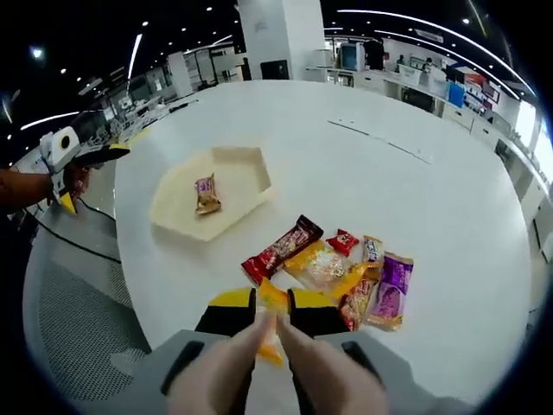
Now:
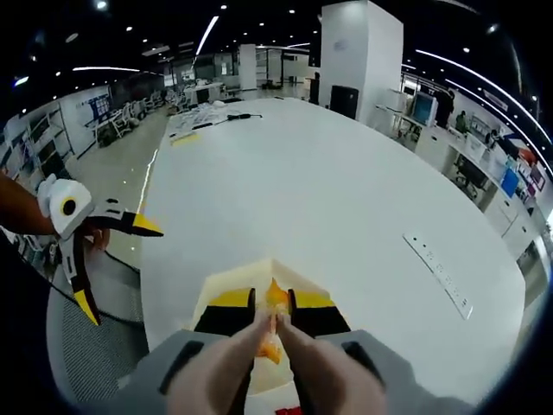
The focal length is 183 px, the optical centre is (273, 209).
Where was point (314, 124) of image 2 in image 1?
[244, 90]
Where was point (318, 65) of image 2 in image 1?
[244, 50]
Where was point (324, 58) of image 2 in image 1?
[248, 42]
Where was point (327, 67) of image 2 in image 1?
[252, 49]
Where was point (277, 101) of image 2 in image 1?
[211, 89]
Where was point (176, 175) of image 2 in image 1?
[136, 155]
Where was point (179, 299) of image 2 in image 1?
[146, 211]
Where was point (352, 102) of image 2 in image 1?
[283, 72]
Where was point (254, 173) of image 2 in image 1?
[196, 128]
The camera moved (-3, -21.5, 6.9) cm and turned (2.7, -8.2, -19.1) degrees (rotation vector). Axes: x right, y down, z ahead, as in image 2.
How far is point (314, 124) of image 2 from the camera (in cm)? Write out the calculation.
Match in image 1: (244, 90)
Lens distortion: too large to triangulate
Depth by eye ≈ 88.2 cm
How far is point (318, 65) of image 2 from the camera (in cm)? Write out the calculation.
Match in image 1: (244, 50)
Lens distortion: too large to triangulate
Depth by eye ≈ 247.3 cm
